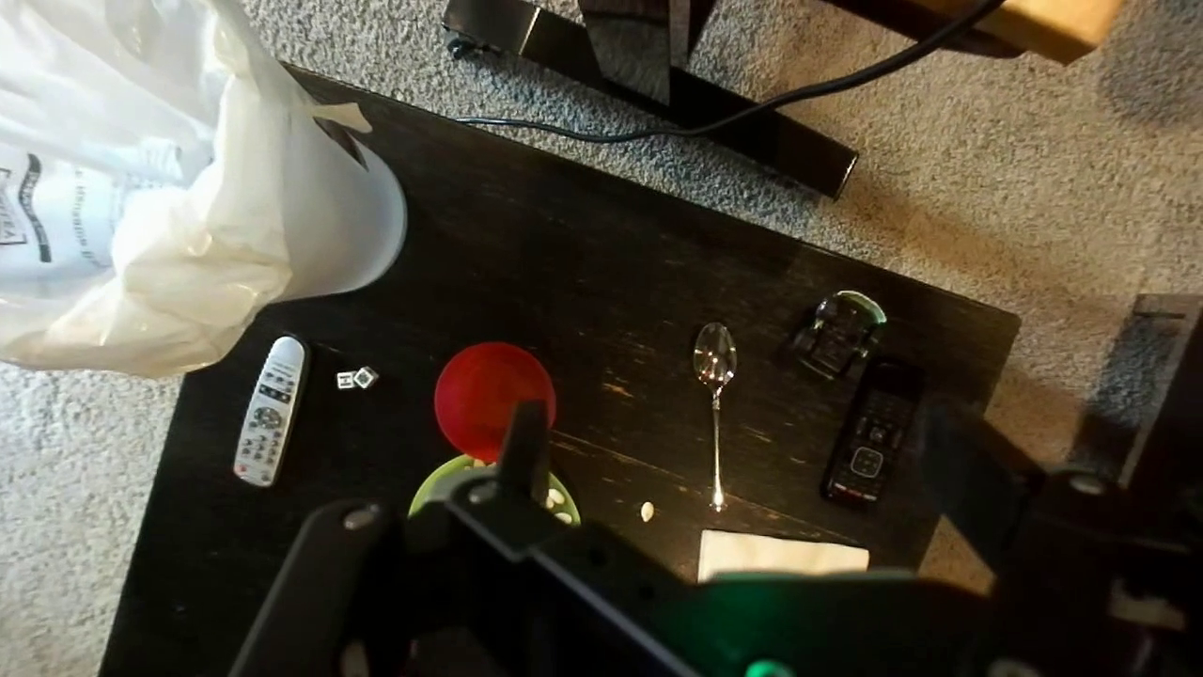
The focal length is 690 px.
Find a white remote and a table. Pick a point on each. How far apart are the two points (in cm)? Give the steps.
White remote: pixel (269, 415), depth ≈ 74.2 cm
Table: pixel (563, 272), depth ≈ 70.6 cm
Difference in the image plane ≈ 35.3 cm
Depth difference = 74.2 − 70.6 = 3.6 cm
Total distance = √(difference in the image plane² + depth difference²) = √(35.3² + 3.6²) = 35.5 cm
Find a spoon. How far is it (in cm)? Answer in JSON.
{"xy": [714, 363], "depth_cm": 69.6}
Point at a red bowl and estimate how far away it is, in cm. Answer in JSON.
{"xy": [480, 391], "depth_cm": 71.4}
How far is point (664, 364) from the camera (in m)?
0.702
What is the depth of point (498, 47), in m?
1.042
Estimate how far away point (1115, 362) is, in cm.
103.2
